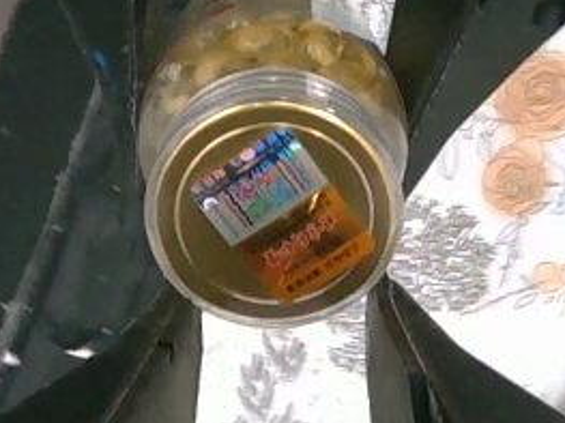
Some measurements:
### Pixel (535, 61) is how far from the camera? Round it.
37 centimetres

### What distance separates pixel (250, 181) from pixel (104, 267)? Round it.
27 centimetres

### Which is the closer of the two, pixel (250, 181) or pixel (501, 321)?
pixel (250, 181)

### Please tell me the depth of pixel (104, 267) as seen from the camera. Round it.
38 centimetres

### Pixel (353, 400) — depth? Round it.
36 centimetres

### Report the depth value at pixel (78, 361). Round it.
38 centimetres

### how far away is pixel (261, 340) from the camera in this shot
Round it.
37 centimetres

